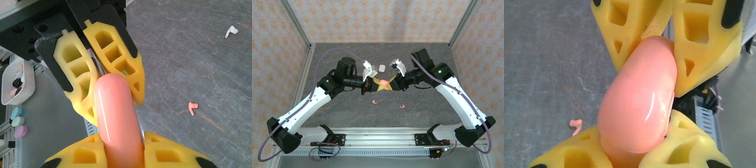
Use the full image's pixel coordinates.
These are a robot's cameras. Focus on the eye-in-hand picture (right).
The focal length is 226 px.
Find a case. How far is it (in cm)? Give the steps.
Position in the image: (638, 91)
Edges: (602, 101), (669, 115)
Span in the image = √((669 - 602)² + (115 - 101)²) = 68 px
True span ≈ 2.2 cm
Distance = focal length × true span / span in the image = 226 × 2.2 / 68 = 7.3 cm
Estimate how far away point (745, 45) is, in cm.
74.3
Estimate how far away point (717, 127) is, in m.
0.50
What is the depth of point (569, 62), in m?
0.49
